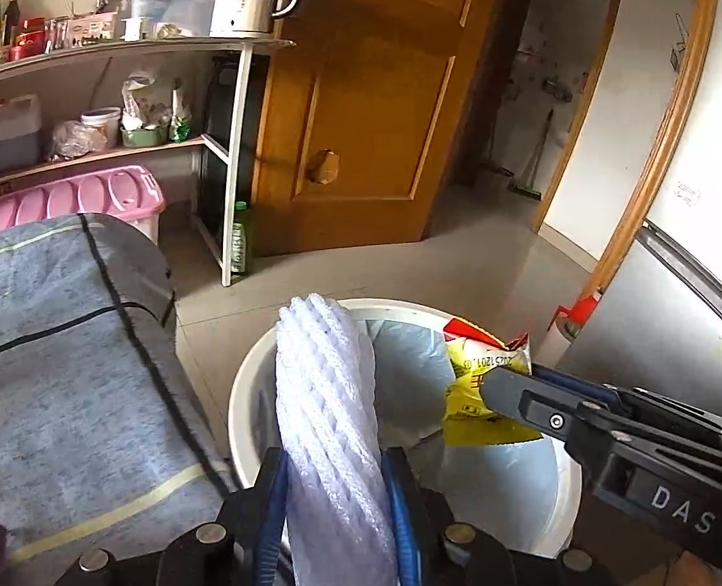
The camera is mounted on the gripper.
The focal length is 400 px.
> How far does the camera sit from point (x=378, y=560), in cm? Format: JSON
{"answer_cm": 8.5}
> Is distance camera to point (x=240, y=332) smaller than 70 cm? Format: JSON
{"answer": false}
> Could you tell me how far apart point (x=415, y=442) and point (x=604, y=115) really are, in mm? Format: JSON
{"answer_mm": 2408}
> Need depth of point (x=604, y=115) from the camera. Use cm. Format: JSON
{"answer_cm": 187.0}
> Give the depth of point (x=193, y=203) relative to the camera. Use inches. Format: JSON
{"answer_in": 52.9}
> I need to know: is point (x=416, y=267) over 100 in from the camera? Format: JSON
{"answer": false}
